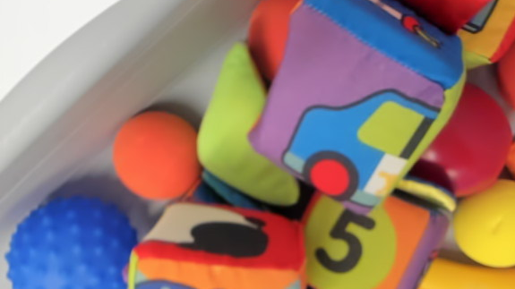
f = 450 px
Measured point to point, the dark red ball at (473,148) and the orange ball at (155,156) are 19.8 centimetres apart.
